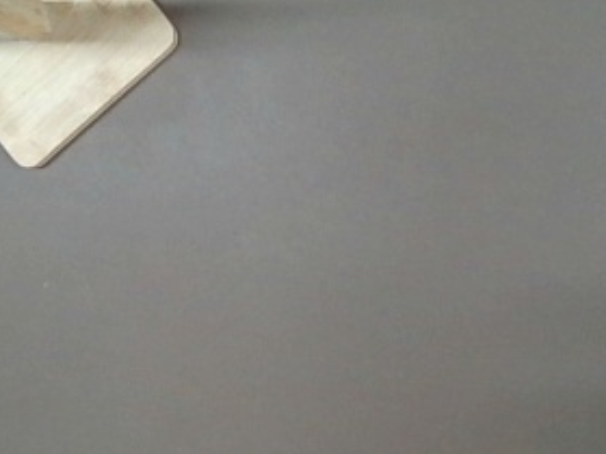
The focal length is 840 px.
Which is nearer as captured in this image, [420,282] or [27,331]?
[420,282]

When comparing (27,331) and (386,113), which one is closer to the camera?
(386,113)

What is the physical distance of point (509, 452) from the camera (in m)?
0.617

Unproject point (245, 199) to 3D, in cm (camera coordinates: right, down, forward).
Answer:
(-4.3, -2.0, 63.9)

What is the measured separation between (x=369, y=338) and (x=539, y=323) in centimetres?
12.6

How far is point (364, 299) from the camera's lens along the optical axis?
629 mm

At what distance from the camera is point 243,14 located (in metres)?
0.635

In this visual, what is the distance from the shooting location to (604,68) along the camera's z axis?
601 millimetres

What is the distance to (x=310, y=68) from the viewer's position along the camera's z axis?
2.066 ft

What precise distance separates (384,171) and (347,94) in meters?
0.063

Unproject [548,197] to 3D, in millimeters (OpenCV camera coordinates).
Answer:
(178, -21, 609)

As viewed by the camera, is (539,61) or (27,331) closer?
(539,61)

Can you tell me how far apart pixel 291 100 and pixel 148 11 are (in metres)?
0.126

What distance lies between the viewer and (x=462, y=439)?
0.622 m

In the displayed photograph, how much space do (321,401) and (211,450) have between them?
0.097 m

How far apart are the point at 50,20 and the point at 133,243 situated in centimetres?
17.9

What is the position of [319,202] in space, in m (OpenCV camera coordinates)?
(0.012, -0.018, 0.632)

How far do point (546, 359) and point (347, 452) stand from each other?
16.5 cm

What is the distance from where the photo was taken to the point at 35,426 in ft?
2.191

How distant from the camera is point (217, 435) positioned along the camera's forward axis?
0.647 metres

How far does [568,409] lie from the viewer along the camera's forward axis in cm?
61.1
